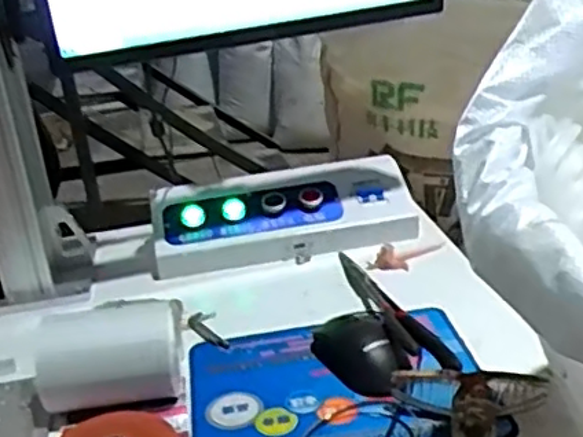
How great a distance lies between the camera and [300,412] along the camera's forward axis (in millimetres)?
627

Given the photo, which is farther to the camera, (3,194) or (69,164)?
(69,164)

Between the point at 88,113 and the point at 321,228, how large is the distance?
41.11 inches

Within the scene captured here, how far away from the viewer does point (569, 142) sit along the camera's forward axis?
412mm

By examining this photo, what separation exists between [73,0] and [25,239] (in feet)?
0.85

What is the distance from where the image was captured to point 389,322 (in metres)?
0.68

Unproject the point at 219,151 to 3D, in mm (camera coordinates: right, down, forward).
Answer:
(-202, -186, 2141)

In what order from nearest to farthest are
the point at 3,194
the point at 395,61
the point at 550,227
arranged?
the point at 550,227
the point at 3,194
the point at 395,61

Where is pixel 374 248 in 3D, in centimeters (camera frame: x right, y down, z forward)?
(9.2, 3.3, 85.3)

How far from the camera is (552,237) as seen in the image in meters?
0.33

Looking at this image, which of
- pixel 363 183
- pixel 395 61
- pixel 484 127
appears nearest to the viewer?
pixel 484 127

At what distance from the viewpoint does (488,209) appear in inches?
14.46

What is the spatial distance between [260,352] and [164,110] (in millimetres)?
1384

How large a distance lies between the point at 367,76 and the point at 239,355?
0.55 meters

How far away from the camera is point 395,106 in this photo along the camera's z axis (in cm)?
107.9

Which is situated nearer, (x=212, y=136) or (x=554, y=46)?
(x=554, y=46)

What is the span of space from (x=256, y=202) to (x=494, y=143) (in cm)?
50.3

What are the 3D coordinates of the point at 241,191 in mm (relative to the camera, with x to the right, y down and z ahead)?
(-58, -31, 893)

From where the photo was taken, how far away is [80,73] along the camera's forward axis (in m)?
1.67

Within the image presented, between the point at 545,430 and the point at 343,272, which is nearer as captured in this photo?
the point at 545,430

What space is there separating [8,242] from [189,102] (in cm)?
131.0

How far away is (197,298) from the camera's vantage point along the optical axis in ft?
2.65

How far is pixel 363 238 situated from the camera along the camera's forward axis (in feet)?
2.83
